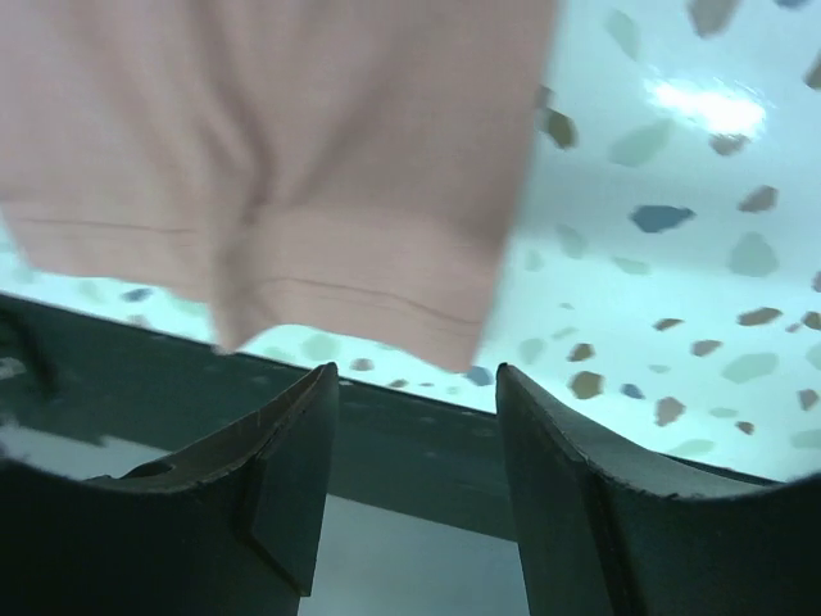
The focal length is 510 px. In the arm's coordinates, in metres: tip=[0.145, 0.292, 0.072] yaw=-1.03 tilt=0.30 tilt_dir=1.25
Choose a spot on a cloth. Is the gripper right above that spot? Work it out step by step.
Cloth: at (280, 161)
Going straight down, the gripper lands at: (450, 260)
Error right in the picture ≈ -0.065 m
Error up in the picture ≈ 0.037 m
Picture right, in the arm's axes = (cos(yaw), sin(yaw)) = (cos(-1.03), sin(-1.03)) = (0.515, -0.857)
Picture up, in the arm's axes = (-sin(yaw), cos(yaw)) = (0.857, 0.515)
Move = error right × picture right + error up × picture up = -0.065 × (0.515, -0.857) + 0.037 × (0.857, 0.515) = (-0.002, 0.075) m
Target = tip + move = (0.145, 0.292) + (-0.002, 0.075) = (0.143, 0.367) m
Distance to move = √((-0.002)² + 0.075²) = 0.075 m
Lined up (within 0.02 m)? 0.075 ≥ 0.02, so no
